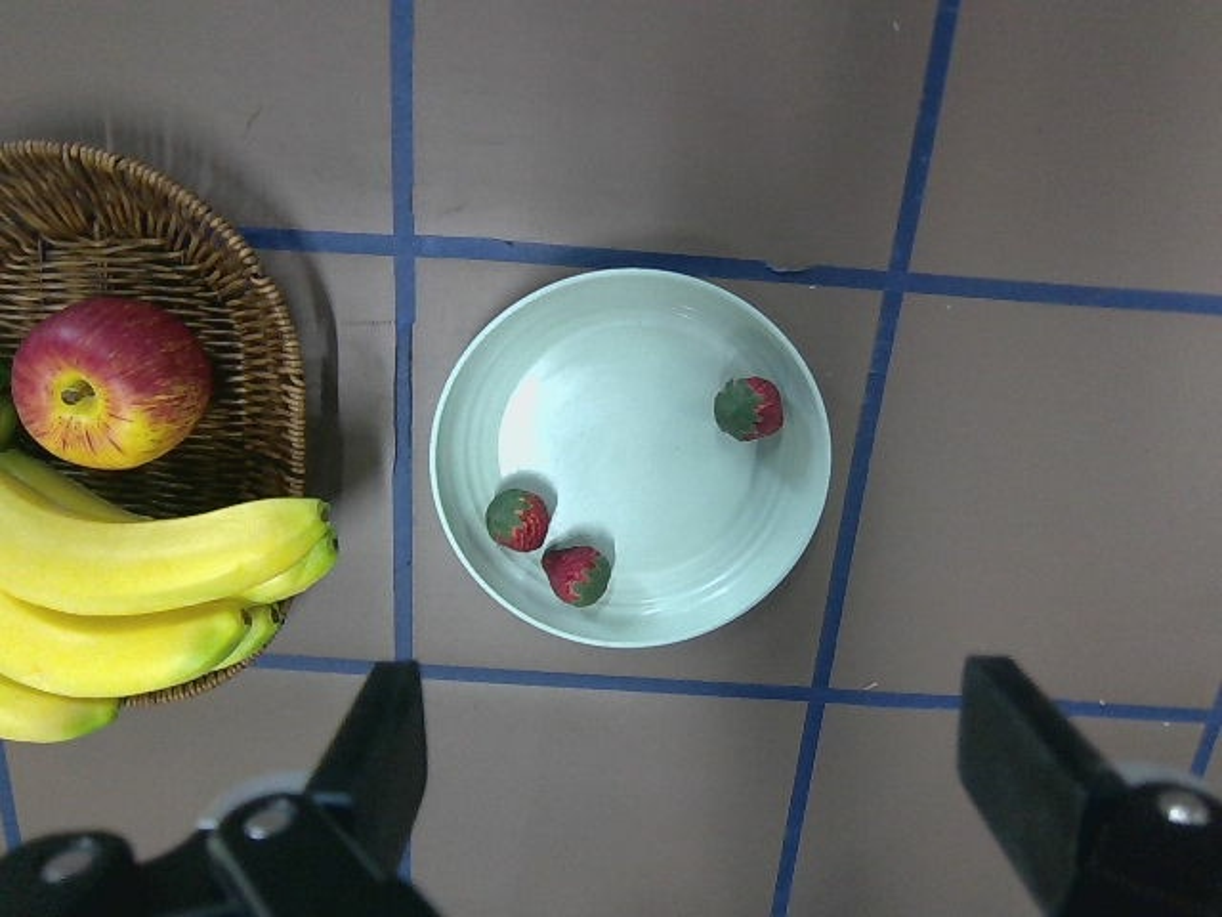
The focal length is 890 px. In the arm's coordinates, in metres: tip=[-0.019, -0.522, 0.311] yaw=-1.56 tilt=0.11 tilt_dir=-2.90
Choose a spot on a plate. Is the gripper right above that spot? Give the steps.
Plate: pixel (575, 402)
Going straight down, the gripper lands at: (646, 349)
Error right in the picture ≈ -0.035 m
Error up in the picture ≈ -0.027 m
Picture right, in the arm's axes = (cos(yaw), sin(yaw)) = (cos(-1.56), sin(-1.56)) = (0.011, -1.000)
Picture up, in the arm's axes = (-sin(yaw), cos(yaw)) = (1.000, 0.011)
Move = error right × picture right + error up × picture up = -0.035 × (0.011, -1.000) + (-0.027) × (1.000, 0.011) = (-0.027, 0.035) m
Target = tip + move = (-0.019, -0.522) + (-0.027, 0.035) = (-0.046, -0.487) m
Distance to move = √((-0.027)² + 0.035²) = 0.044 m
Lined up (within 0.02 m)? 0.044 ≥ 0.02, so no
